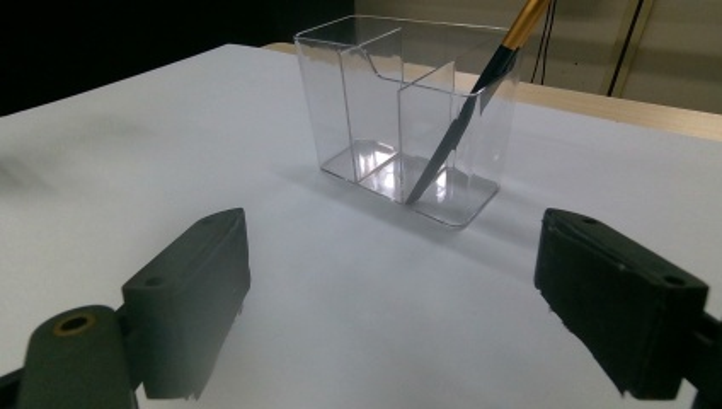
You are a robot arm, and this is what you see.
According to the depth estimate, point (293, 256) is 8.6 inches from the camera.
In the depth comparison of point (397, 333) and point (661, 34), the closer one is point (397, 333).
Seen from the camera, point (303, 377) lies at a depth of 6.3 inches.
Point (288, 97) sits 16.4 inches from the camera.
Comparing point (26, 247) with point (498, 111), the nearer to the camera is point (498, 111).
